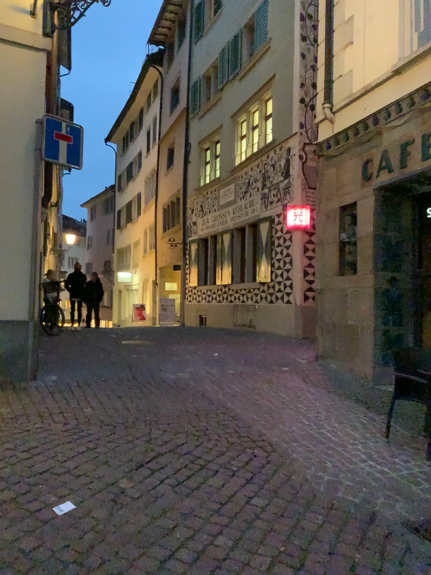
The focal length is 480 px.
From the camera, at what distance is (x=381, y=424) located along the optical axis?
4445 mm

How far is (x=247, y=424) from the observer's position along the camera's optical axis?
4352mm

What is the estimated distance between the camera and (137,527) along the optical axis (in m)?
2.47

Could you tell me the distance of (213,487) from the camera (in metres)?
3.03

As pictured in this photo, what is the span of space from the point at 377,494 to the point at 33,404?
3039 millimetres

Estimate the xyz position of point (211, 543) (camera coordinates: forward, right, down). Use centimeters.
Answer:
(241, -2, 132)

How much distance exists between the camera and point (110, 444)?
3568 mm

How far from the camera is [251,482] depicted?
3152 mm

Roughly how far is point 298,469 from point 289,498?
1.57ft

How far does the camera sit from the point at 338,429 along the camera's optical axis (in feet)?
14.1

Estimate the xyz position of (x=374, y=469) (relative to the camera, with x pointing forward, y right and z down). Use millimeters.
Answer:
(3498, 1175, 1379)

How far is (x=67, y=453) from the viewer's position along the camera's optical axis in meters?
3.31

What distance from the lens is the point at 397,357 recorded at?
4074 mm

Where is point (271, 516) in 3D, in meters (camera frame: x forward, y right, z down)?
(2.73, 0.33, 1.35)
